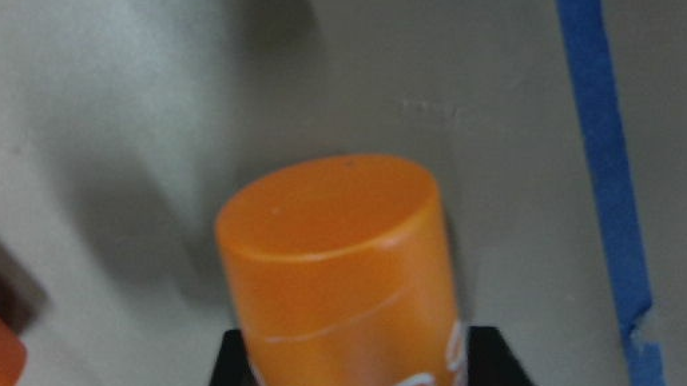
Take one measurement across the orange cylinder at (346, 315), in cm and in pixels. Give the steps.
True span ≈ 4.2 cm
Opposite edges: (244, 333), (453, 297)
Span in the image = √((453 - 244)² + (333 - 297)²) = 212 px
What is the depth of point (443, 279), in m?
0.121
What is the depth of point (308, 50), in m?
0.139
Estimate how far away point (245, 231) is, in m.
0.118
